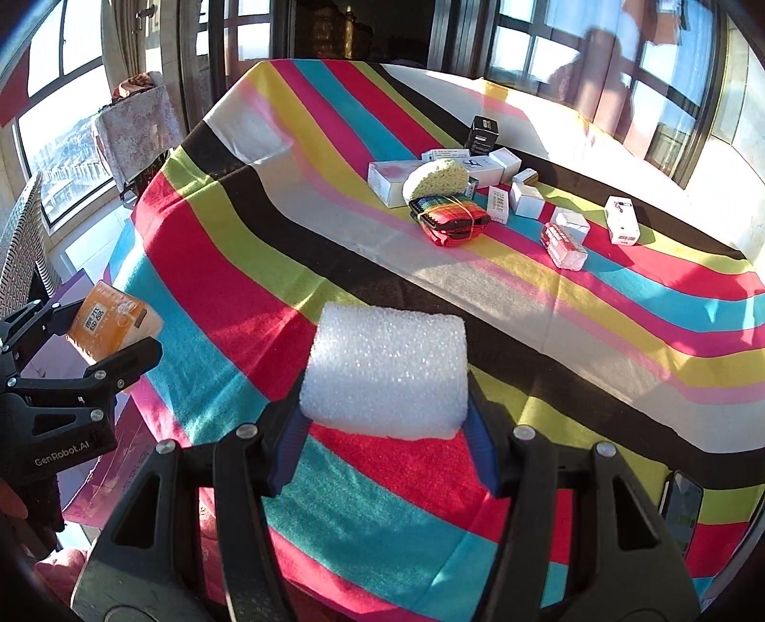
* **straight-line distance the black box at (484, 132) to the white foam block at (383, 372):** 425 mm.
* **width (the white foam block at (383, 372)):** 56 mm.
* **the white barcoded box at (527, 202) to the speckled sponge at (444, 175) straight line:** 141 mm.
* **more distant: the white foam block at (383, 372) or the black box at (484, 132):** The black box.
* **lens-to-speckled sponge at (444, 175) distance:** 290 mm.
